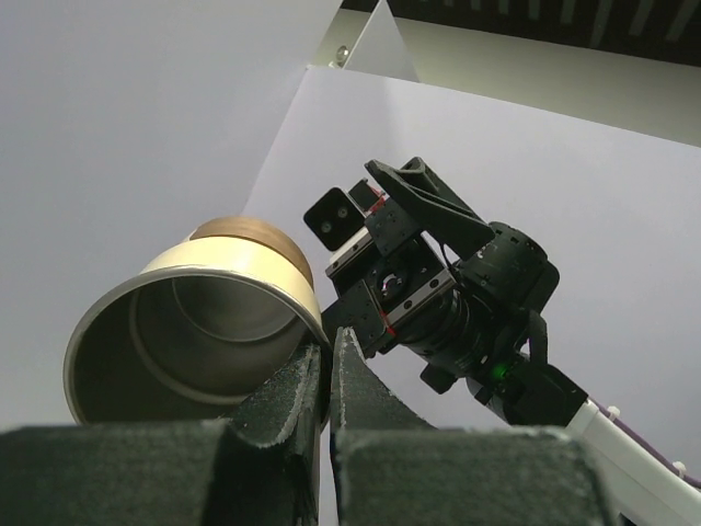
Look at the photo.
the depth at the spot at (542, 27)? 224.7 cm
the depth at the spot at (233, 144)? 86.3 cm
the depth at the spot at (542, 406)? 31.3 cm
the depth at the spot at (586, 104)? 210.1 cm
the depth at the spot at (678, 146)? 65.9 cm
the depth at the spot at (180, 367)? 17.0 cm
